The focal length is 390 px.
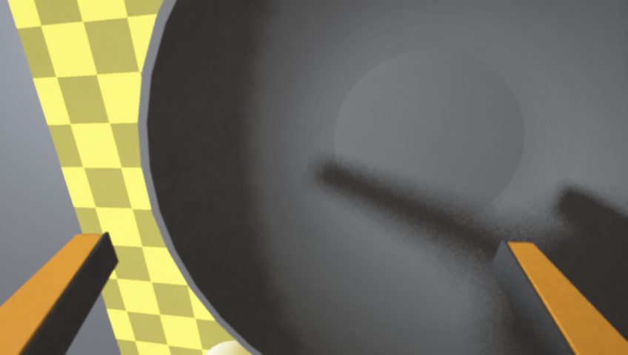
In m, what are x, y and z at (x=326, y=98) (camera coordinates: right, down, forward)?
(0.005, -0.030, 0.149)

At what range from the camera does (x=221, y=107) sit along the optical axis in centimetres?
13.6

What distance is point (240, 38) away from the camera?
0.125 m

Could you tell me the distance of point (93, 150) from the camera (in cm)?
18.8

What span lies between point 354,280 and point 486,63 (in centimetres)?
9.7

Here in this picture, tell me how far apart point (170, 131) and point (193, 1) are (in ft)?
0.132

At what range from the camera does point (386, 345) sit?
15.2 centimetres

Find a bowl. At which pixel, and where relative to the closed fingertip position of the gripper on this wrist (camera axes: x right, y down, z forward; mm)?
(386,165), offset (30, -23, 54)

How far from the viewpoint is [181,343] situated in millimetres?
224

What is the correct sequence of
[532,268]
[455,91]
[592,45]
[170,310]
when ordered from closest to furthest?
[532,268], [592,45], [455,91], [170,310]

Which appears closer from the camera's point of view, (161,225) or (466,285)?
(161,225)

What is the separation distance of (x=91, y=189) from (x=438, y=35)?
177 millimetres

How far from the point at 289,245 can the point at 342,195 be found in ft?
0.098

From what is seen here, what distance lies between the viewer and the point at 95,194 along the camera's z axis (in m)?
0.198

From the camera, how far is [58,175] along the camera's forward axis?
200 mm

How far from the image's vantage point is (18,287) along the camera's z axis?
0.240 metres

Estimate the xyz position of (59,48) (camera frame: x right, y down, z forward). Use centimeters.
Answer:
(-11.2, -5.7, 17.2)

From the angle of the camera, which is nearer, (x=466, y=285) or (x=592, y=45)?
(x=592, y=45)
